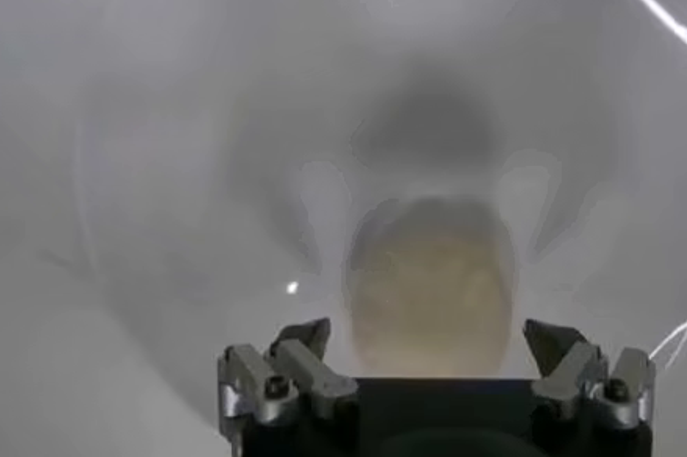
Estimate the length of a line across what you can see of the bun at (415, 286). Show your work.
Actual span ~ 8.8 cm
Edge pixels: (345, 286), (514, 286)
Span in the image = 514 - 345 = 169 px
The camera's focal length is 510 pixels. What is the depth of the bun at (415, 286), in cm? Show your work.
Depth = focal length * actual span / span in the image = 510 * 8.8 / 169 = 26.6 cm
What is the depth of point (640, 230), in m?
0.272
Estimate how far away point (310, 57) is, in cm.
24.9
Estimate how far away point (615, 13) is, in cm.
25.7
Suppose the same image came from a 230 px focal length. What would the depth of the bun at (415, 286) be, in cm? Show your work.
Depth = focal length * actual span / span in the image = 230 * 8.8 / 169 = 12.0 cm
